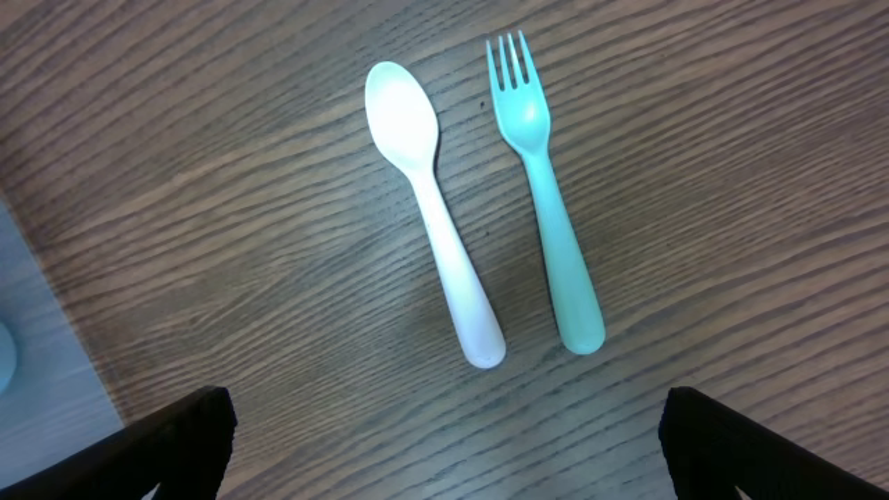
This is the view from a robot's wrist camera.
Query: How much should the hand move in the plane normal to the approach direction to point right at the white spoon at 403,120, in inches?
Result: The gripper should go 0.7 in left and 1.4 in up.
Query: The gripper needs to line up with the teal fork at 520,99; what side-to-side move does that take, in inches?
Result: Should be 1.5 in right.
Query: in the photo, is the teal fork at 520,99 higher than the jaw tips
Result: Yes.
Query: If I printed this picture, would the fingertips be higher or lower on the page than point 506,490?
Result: The fingertips are higher in the picture.
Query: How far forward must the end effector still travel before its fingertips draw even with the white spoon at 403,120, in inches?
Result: That'd be 6.0 in.
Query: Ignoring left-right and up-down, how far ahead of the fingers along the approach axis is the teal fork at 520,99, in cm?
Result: Roughly 15.6 cm.
